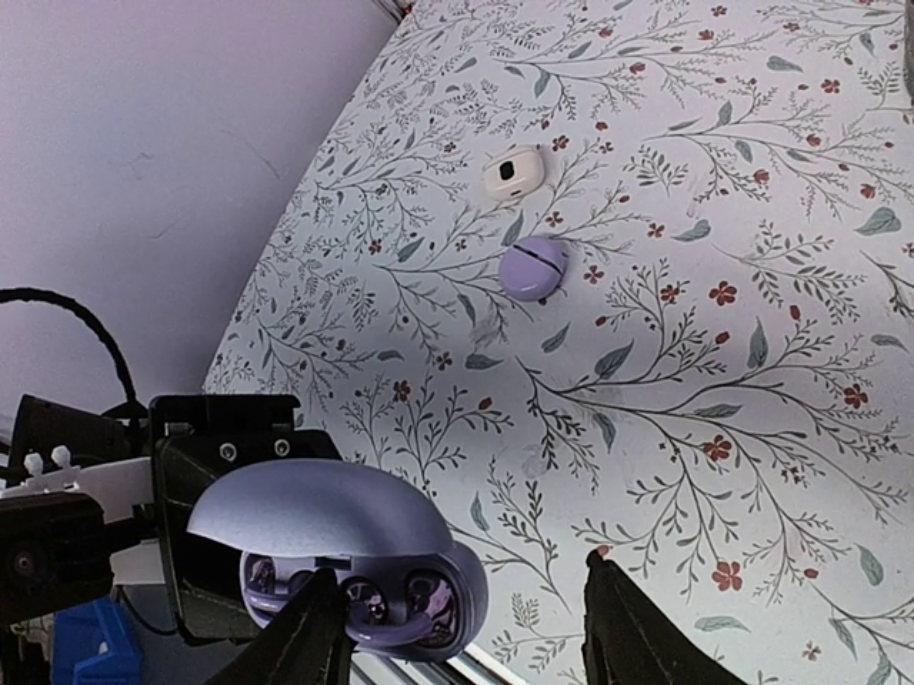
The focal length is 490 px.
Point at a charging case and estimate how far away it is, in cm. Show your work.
Position in the image: (516, 171)
Edges: (485, 188), (542, 160)
Span in pixels = √((542 - 485)² + (188 - 160)²) = 64 px
Actual span ≈ 5.2 cm
Distance from the camera = focal length · actual span / span in pixels = 490 · 5.2 / 64 = 39.8 cm
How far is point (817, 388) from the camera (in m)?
0.222
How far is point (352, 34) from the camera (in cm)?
68.5
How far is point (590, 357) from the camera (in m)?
0.312
